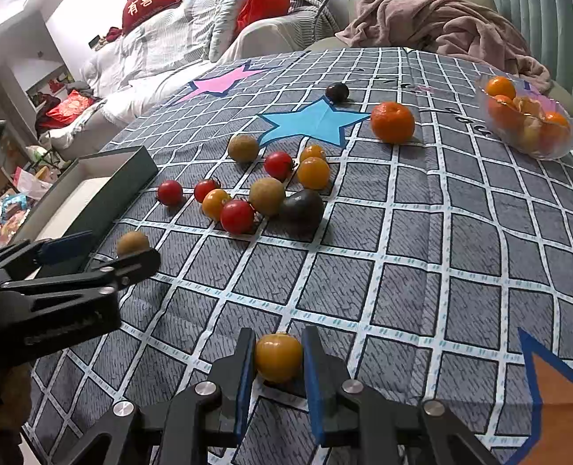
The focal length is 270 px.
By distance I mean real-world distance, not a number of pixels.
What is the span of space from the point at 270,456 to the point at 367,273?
0.103 meters

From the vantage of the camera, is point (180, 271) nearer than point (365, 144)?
Yes

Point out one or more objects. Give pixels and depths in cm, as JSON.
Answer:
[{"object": "mandarin", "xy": [392, 122], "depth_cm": 19.5}, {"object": "yellow tomato", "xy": [278, 356], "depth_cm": 9.9}]

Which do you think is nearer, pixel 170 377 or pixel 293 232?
pixel 170 377

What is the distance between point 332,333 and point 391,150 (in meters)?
0.159

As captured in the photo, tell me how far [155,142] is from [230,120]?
116 millimetres

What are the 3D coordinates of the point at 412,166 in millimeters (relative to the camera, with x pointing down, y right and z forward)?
(-52, 94, 187)

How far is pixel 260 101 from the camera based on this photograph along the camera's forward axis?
33.4 cm

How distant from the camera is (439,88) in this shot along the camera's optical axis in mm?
290

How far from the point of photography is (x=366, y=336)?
4.56 inches

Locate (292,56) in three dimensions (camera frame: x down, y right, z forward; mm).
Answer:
(-383, 16, 502)

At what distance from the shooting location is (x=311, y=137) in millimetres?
238

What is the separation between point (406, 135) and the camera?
7.84 inches

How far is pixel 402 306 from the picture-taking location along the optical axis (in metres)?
0.122

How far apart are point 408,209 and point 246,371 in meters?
0.136

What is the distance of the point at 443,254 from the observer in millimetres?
135

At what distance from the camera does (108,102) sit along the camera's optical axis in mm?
1392

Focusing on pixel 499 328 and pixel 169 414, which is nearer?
pixel 169 414
